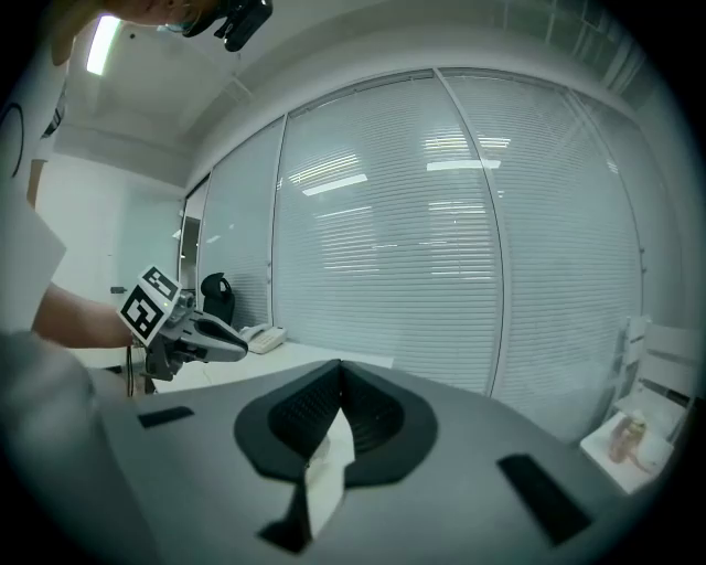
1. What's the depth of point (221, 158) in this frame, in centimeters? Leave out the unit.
126.2
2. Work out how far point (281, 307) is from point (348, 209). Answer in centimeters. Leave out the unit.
61.3
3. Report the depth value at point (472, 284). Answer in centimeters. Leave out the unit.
54.8
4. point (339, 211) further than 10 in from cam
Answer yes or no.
yes
